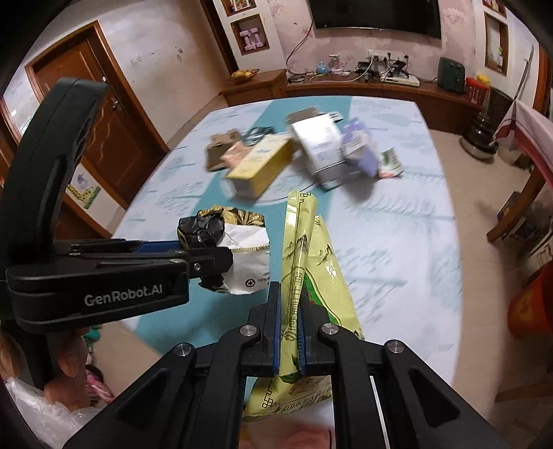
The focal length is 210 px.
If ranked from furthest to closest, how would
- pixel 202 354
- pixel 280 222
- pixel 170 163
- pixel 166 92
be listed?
pixel 166 92
pixel 170 163
pixel 280 222
pixel 202 354

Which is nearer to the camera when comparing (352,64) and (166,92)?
(352,64)

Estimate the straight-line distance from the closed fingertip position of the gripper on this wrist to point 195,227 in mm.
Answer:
87

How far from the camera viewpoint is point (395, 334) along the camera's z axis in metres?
0.159

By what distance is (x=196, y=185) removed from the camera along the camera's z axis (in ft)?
1.139

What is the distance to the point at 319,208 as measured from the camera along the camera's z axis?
0.255 m

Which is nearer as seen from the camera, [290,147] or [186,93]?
[290,147]

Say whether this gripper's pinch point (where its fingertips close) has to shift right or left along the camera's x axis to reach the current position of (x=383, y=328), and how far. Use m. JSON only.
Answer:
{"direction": "right", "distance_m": 0.088}

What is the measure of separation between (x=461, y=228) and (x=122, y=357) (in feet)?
6.473

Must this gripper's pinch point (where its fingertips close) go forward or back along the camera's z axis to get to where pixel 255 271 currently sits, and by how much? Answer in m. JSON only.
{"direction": "forward", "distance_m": 0.030}

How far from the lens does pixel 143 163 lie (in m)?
1.860

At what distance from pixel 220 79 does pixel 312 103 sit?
125.23 inches

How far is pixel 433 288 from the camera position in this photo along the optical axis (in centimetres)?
17.0

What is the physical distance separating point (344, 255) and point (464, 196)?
1.190 meters

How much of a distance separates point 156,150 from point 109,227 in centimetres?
102.4

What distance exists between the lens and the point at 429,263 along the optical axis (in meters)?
0.184

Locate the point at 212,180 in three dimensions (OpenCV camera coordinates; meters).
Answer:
(-0.126, -0.098, 0.341)

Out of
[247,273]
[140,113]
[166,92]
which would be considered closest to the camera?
[247,273]

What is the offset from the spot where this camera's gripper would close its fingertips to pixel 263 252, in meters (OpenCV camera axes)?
(-0.018, -0.024, 0.031)

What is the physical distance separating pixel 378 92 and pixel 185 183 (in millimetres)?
1506

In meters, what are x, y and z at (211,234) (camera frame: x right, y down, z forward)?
(-0.056, -0.002, 0.152)

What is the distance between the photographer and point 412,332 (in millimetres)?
155

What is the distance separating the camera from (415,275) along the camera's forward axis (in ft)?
0.598

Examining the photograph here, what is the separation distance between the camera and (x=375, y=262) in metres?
0.202

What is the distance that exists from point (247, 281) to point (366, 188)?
0.193 metres

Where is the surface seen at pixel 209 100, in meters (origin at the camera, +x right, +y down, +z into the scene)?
(-1.119, -1.990, 2.474)

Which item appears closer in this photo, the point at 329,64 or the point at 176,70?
the point at 329,64
